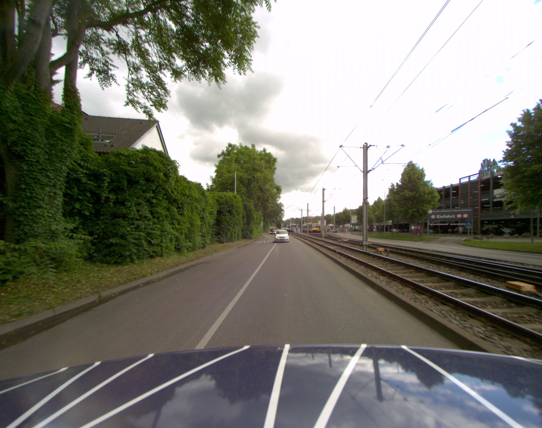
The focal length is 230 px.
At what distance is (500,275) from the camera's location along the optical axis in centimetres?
639

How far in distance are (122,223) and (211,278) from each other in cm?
402

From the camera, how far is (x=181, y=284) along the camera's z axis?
7302 mm

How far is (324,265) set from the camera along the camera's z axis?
9.90 m

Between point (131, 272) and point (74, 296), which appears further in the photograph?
point (131, 272)

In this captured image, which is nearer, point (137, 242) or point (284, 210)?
point (137, 242)

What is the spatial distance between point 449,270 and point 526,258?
1047cm

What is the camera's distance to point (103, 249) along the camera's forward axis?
8568mm

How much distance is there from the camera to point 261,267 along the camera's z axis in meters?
9.95

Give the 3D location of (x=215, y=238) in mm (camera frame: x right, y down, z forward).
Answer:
(-4855, 2268, 20668)

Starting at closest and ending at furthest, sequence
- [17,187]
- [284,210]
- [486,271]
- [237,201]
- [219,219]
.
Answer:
[17,187] → [486,271] → [219,219] → [237,201] → [284,210]

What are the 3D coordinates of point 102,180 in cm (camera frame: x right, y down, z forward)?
(-540, -103, 787)

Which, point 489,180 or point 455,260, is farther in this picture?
point 489,180

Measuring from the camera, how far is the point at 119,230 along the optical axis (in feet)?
27.3

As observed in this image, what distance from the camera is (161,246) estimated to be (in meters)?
10.0

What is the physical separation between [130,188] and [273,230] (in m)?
61.6

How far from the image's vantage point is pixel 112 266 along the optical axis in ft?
27.7

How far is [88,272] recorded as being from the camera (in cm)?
738

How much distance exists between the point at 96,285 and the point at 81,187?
345 centimetres

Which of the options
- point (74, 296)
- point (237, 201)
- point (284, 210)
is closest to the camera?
point (74, 296)

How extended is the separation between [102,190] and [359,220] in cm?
7791

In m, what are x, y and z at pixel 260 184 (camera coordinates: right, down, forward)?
(-1.13, -3.40, 27.44)

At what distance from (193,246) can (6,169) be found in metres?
7.79
